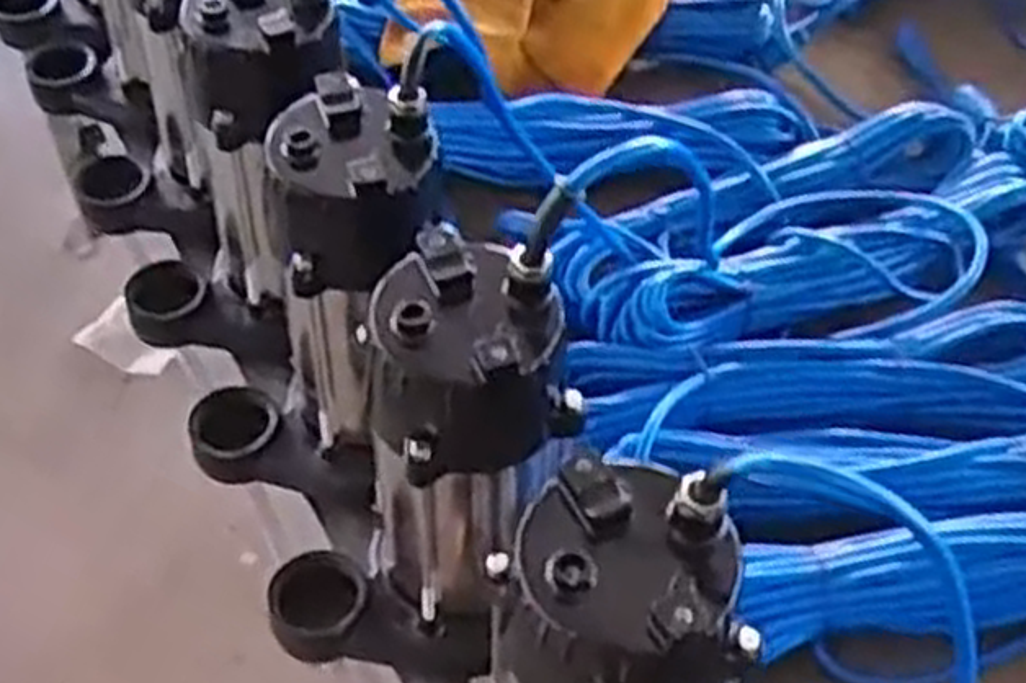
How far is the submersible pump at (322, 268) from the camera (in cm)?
69.9
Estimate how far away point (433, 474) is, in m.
0.56
